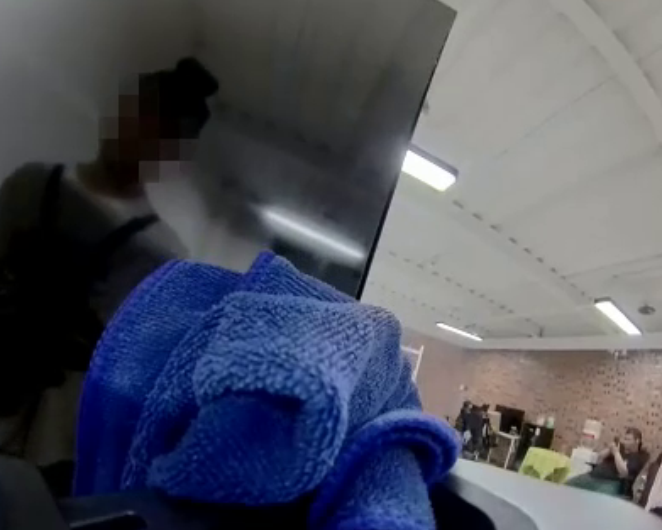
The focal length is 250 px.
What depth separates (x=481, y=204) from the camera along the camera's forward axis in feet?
6.93

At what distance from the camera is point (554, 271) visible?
2364mm

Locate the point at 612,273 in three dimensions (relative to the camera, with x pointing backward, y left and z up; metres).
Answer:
(-1.799, -3.026, 0.069)

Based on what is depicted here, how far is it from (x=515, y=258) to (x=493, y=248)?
0.932 ft

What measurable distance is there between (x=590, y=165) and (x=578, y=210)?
51.9cm

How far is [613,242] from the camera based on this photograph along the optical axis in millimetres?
1509

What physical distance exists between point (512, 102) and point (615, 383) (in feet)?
13.99

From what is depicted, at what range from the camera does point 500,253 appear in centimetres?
243.9

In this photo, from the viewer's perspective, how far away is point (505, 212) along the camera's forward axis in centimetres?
204.3

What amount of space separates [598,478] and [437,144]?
3808mm

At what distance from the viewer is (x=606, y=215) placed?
1.37m

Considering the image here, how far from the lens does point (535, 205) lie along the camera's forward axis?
1.77 meters

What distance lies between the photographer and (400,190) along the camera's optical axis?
2.36m

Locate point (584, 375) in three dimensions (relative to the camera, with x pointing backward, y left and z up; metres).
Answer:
(-2.648, -4.130, -1.659)
